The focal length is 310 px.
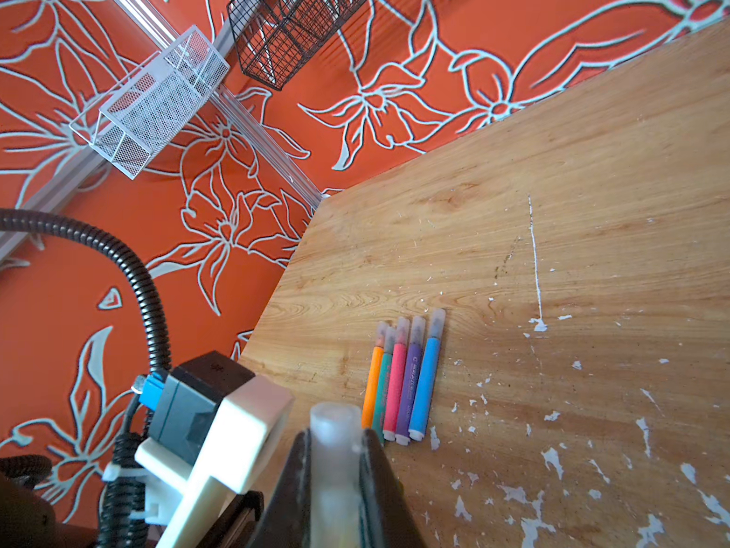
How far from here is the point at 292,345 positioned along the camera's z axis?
552mm

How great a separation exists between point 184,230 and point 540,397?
0.673 meters

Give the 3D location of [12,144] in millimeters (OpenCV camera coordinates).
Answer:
(-580, -198, 457)

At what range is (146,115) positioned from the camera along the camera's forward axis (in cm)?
47.8

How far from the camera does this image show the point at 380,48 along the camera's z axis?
1.790 feet

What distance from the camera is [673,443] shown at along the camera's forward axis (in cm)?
21.9

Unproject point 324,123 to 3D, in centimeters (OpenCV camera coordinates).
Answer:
(-9.6, -32.2, 70.4)

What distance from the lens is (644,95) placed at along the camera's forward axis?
388mm

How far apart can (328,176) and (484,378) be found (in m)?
0.651

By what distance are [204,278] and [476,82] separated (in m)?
0.637

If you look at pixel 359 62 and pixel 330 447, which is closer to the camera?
pixel 330 447

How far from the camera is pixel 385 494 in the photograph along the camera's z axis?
66mm

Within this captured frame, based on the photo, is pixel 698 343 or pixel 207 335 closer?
pixel 698 343

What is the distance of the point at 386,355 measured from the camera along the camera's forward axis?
1.273ft

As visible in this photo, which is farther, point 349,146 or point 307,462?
point 349,146

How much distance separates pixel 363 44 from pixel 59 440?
0.808 metres

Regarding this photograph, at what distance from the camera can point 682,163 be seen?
1.037ft

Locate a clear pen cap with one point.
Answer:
[335,433]
